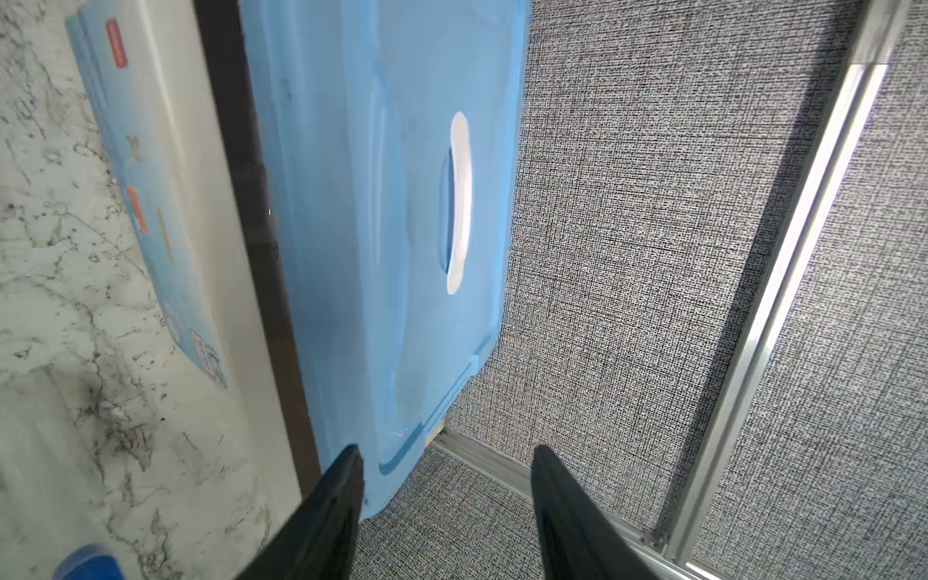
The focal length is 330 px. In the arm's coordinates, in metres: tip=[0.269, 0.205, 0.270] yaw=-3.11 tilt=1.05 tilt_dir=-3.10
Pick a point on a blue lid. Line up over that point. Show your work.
Blue lid: at (330, 69)
Spot straight below the gripper: (94, 268)
Offset right in the image: about 0.033 m
Offset up in the image: about 0.097 m
Image right, in the arm's axes = (cos(yaw), sin(yaw)) = (cos(-3.11), sin(-3.11)) = (-1.000, -0.032)
Image up, in the arm's axes = (-sin(yaw), cos(yaw)) = (0.032, -1.000)
Move = offset right * image right + offset up * image up = 0.033 * (-1.000, -0.032) + 0.097 * (0.032, -1.000) = (-0.030, -0.098) m
Target = tip + move = (0.269, 0.205) + (-0.030, -0.098) = (0.239, 0.107) m
Length of the move = sqrt((-0.030)^2 + (-0.098)^2) = 0.102 m
Lined up before the move (within 0.02 m)? 0.102 >= 0.02, so no
